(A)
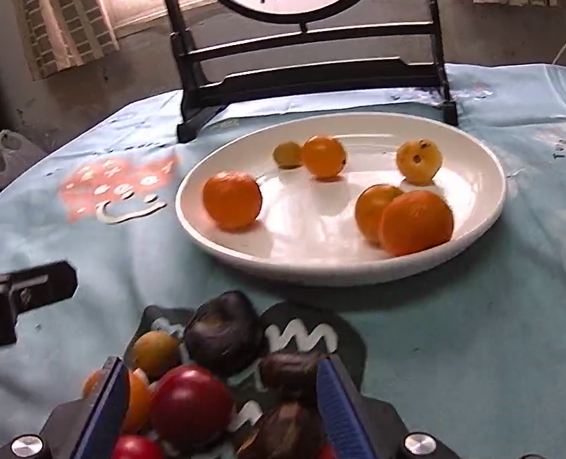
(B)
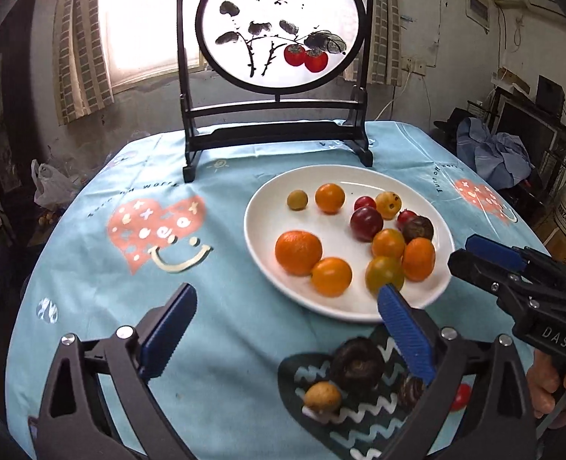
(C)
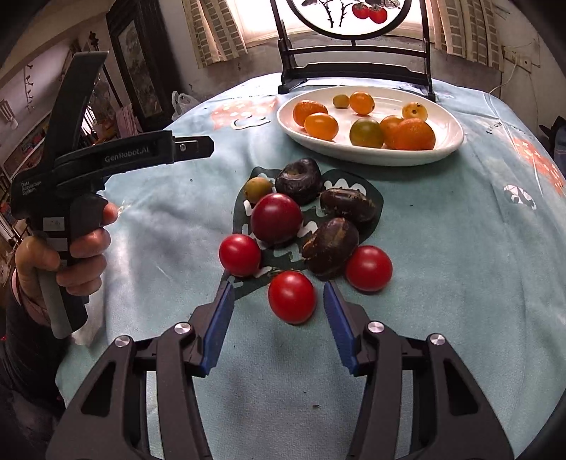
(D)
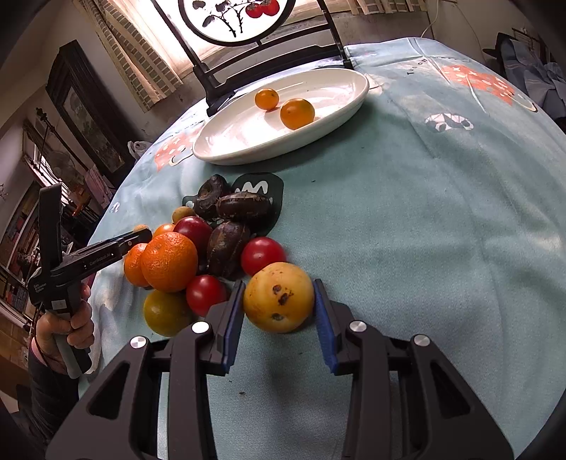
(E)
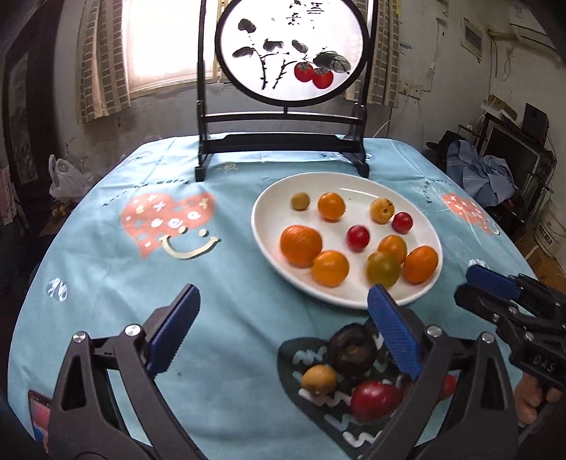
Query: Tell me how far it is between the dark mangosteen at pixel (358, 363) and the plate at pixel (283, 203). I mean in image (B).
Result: 21.9 centimeters
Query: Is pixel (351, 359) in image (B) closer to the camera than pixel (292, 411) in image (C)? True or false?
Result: false
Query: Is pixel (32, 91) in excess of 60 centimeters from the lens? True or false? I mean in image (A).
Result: true
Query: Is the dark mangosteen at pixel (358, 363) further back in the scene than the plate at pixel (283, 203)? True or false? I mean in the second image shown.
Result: false
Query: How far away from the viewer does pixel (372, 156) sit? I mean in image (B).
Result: 44.5 centimeters
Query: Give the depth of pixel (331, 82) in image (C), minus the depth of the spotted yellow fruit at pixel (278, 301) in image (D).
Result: 35.0 centimeters
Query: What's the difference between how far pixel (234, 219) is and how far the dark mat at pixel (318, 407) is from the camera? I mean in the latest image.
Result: 16.5 centimeters
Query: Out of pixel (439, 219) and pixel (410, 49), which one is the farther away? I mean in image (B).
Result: pixel (410, 49)
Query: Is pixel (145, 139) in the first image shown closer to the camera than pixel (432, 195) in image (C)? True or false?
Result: false
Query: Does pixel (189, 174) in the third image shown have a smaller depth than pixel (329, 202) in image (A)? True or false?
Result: true
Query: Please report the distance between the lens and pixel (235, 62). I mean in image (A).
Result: 115.7 centimeters
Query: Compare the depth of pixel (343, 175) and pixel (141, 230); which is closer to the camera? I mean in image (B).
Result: pixel (141, 230)
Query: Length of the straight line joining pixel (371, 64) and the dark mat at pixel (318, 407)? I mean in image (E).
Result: 55.5 centimeters
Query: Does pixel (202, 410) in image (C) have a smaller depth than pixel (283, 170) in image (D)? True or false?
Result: true
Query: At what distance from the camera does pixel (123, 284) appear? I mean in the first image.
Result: 28.7 centimeters
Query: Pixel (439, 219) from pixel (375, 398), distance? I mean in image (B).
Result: 23.5 centimeters
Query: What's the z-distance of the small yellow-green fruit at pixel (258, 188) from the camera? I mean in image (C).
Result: 19.4 centimeters
